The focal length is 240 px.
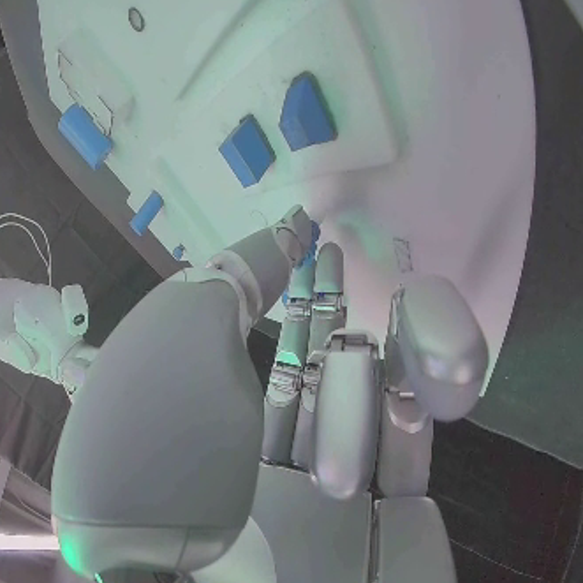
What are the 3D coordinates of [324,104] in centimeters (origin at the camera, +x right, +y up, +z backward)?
(1.4, 5.7, -8.3)

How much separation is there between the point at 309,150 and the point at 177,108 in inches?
3.76

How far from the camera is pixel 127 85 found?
0.127 metres

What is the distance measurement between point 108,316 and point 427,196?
1.283 metres

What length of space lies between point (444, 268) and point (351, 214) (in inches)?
2.06

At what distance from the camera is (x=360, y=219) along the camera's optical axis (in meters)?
0.123

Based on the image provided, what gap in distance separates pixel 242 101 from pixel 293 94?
0.036 m

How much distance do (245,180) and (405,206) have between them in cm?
7.5

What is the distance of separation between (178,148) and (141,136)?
0.052 metres

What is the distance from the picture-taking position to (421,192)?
0.306 feet

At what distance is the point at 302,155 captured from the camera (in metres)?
0.106

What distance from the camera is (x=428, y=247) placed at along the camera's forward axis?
0.110 m

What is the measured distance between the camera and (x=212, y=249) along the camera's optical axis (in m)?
0.232

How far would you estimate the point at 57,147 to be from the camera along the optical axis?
1.180ft

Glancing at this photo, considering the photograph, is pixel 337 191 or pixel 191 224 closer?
pixel 337 191

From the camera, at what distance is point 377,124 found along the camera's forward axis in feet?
0.257

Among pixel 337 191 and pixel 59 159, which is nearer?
pixel 337 191

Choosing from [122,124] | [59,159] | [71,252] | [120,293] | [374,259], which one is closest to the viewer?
[374,259]

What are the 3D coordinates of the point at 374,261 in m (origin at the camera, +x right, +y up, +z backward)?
(0.049, 0.014, -0.139)

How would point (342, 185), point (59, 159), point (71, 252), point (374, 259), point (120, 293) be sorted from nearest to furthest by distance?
point (342, 185) → point (374, 259) → point (59, 159) → point (71, 252) → point (120, 293)

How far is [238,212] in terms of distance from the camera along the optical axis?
17.9 centimetres

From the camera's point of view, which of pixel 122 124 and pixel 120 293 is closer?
pixel 122 124

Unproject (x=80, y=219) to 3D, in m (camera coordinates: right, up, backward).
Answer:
(-0.975, 0.313, -0.835)
